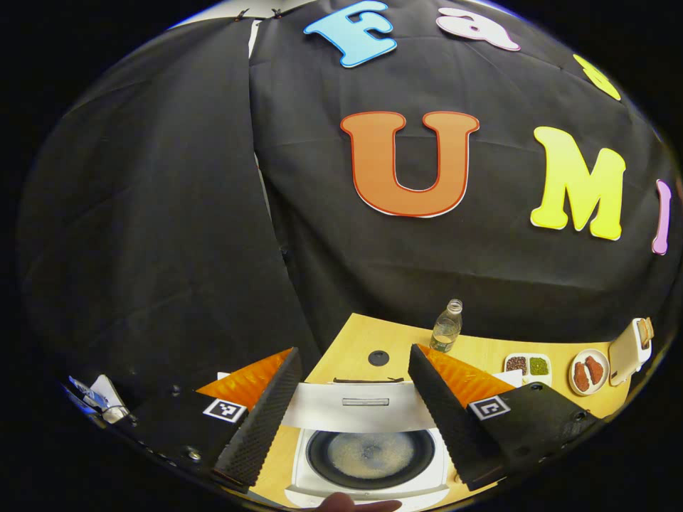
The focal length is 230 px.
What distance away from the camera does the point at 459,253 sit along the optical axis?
49.5 cm

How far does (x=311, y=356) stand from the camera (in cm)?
92.0

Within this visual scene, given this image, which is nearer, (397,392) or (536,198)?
(397,392)

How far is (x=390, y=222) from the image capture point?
0.535 meters

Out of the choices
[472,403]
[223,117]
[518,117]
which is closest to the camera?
[472,403]

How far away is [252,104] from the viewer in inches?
18.47

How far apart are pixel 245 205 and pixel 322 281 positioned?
0.350m

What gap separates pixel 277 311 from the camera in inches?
29.06

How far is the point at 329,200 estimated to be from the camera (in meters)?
0.570

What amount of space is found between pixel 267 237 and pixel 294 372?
0.561 m

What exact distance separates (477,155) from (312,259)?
550 mm

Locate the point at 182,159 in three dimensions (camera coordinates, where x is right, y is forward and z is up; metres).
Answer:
(-0.384, 0.394, 0.257)

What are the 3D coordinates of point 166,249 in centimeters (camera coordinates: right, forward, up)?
(-43.2, 43.8, 1.8)

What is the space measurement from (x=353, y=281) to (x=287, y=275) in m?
0.224

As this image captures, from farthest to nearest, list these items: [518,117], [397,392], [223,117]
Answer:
1. [223,117]
2. [518,117]
3. [397,392]

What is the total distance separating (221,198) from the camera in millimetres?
509

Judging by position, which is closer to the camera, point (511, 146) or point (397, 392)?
point (397, 392)

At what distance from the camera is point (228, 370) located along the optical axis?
64.4 cm

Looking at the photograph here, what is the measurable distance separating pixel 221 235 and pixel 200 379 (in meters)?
0.574

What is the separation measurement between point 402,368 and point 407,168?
52.5 centimetres

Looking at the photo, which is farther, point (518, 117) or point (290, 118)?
point (290, 118)

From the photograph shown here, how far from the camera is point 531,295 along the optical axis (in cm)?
44.6

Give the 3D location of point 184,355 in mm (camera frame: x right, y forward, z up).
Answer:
(-494, 513, -340)
